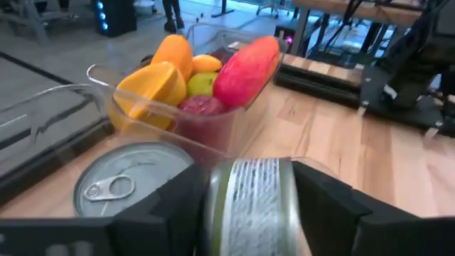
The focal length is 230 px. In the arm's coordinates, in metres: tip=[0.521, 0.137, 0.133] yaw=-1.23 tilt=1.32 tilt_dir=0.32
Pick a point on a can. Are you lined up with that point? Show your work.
Can: pixel (248, 203)
Where the gripper would land if lowered vertically: below the picture
Gap right in the picture ≈ -0.005 m
Gap up in the picture ≈ -0.029 m (as if seen from straight overhead; perspective puts the point's pixel above the landing spot)
Picture right, in the arm's axes = (cos(yaw), sin(yaw)) = (cos(-1.23), sin(-1.23)) = (0.334, -0.942)
Picture up, in the arm's axes = (-sin(yaw), cos(yaw)) = (0.942, 0.334)
Move = gap right · picture right + gap up · picture up = -0.005 · (0.334, -0.942) + (-0.029) · (0.942, 0.334) = (-0.029, -0.005) m
New position = tip + move = (0.521, 0.137) + (-0.029, -0.005) = (0.492, 0.132) m
Length of the move = √((-0.029)² + (-0.005)²) = 0.029 m
Lined up (within 0.02 m)? 0.029 ≥ 0.02, so no
